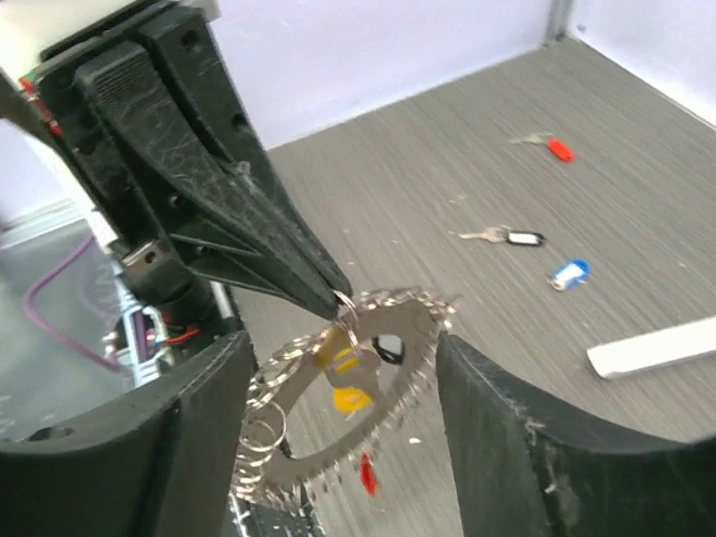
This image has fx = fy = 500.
Q1. What depth would a depth sensor at the camera report for the spot at pixel column 230, row 433? Round it.
A1. ~5 inches

Q2. Now find how far the spot at pixel column 516, row 460 is from the spot at pixel column 651, row 336. Round it.
A2. ~20 inches

Q3. please estimate depth for the spot at pixel column 246, row 298
Round it.
A3. ~24 inches

